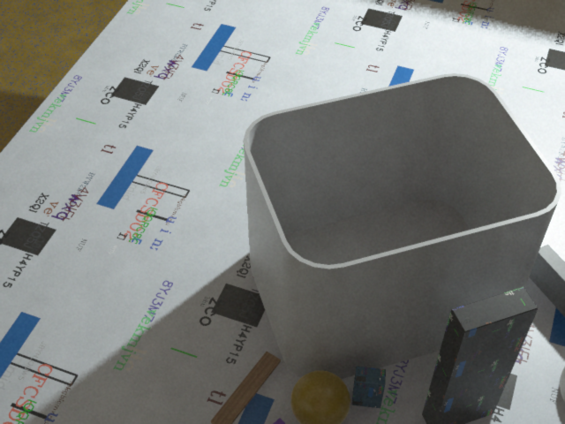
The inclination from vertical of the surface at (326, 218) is 0°.
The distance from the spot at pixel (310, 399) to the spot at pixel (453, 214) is 375 millimeters.
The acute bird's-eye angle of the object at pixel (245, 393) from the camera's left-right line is 55°.
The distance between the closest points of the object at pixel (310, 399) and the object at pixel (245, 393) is 47 millimeters.
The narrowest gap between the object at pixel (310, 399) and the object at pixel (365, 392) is 6 millimeters.
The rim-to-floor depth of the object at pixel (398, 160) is 224 millimeters.
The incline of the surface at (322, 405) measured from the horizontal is 35°.
